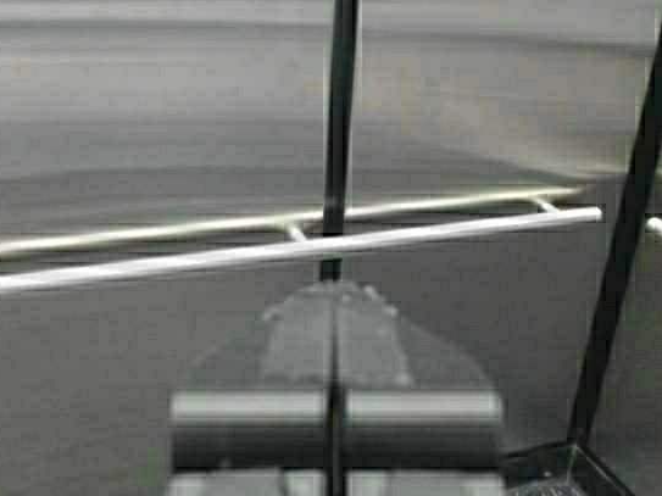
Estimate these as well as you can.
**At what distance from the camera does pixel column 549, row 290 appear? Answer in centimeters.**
Its depth is about 119.3 cm.

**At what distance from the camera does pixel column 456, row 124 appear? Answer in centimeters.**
Its depth is about 100.3 cm.

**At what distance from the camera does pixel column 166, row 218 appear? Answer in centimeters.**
Its depth is about 92.0 cm.

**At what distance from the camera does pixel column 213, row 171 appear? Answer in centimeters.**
Its depth is about 91.5 cm.

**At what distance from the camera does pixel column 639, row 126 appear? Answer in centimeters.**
Its depth is about 112.1 cm.

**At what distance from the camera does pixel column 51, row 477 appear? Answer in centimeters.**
Its depth is about 101.9 cm.

